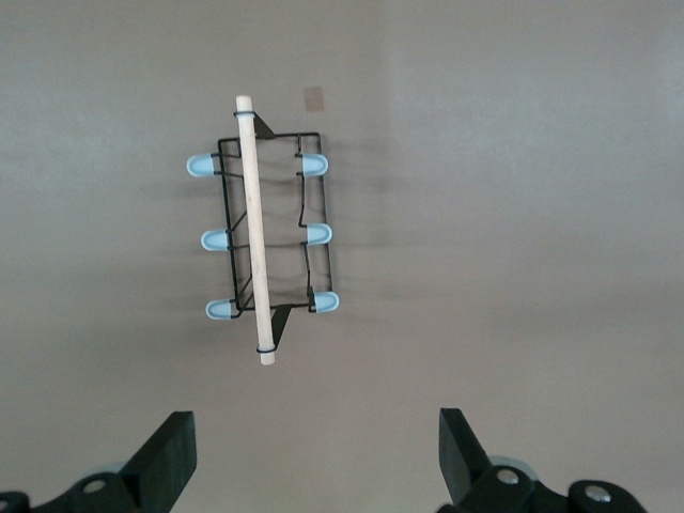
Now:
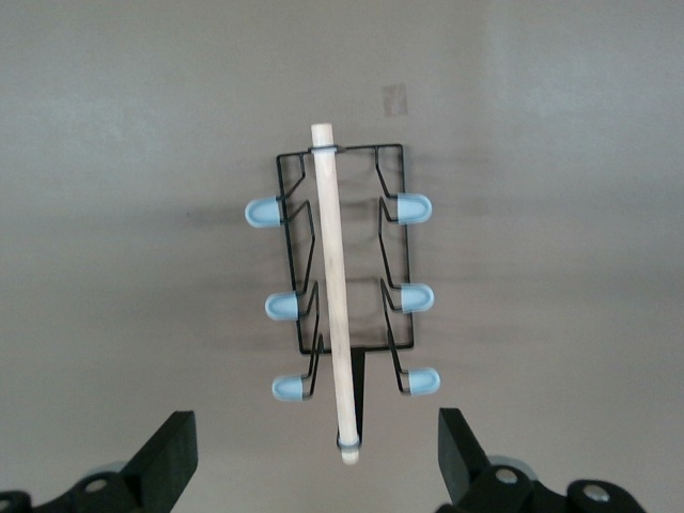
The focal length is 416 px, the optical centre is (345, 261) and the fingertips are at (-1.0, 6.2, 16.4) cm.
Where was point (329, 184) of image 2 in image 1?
[249, 139]
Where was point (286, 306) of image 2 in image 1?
[218, 240]
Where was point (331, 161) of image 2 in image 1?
[250, 124]
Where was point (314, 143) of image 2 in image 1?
[238, 109]
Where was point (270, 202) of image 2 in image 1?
[207, 158]
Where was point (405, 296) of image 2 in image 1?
[310, 232]
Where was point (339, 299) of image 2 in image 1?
[256, 227]
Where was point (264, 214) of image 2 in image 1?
[201, 167]
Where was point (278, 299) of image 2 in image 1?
[212, 235]
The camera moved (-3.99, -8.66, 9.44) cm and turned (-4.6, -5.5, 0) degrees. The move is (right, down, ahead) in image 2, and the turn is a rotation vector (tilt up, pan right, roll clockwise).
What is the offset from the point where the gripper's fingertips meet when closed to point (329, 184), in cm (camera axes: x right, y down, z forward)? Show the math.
Match in image 1: (249, 139)
Lens distortion: small
Without the rotation = (249, 139) rotated by (4.6, 5.5, 0) degrees = (288, 104)
Shift in y = 104 - 184 = -80 px
Pixels from centre = 104 - 261 = -157 px
Depth = (focal length * move down - pixels from centre * move ahead) / shift = (416 * (-8.66) - (-157) * 9.44) / (-80) = (-3602.56 - (-1482.08)) / (-80) = -2120.48 / (-80) = 26.5 cm
Right of the camera = (x - centre x) * depth / focal length = (329 - 345) * 26.5 / 416 = -1.0 cm
Down from the camera = (y - centre y) * depth / focal length = (184 - 261) * 26.5 / 416 = -4.9 cm
From the fingertips = (right, down, depth) - fingertips = (-1.0, -4.9, 26.5) - (-1.0, 6.2, 16.4) = (0.0, -11.1, 10.1) cm
Between the fingers? no
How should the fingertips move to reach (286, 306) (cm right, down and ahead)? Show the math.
Match in image 1: (218, 240)
Lens distortion: small
Without the rotation = (218, 240) rotated by (4.6, 5.5, 0) degrees = (260, 207)
Shift in y = 207 - 306 = -99 px
Pixels from centre = 207 - 261 = -54 px
Depth = (focal length * move down - pixels from centre * move ahead) / shift = (416 * (-8.66) - (-54) * 9.44) / (-99) = (-3602.56 - (-509.76)) / (-99) = -3092.8 / (-99) = 31.2 cm
Right of the camera = (x - centre x) * depth / focal length = (286 - 345) * 31.2 / 416 = -4.4 cm
Down from the camera = (y - centre y) * depth / focal length = (306 - 261) * 31.2 / 416 = 3.4 cm
From the fingertips = (right, down, depth) - fingertips = (-4.4, 3.4, 31.2) - (-1.0, 6.2, 16.4) = (-3.4, -2.8, 14.8) cm
Between the fingers? no
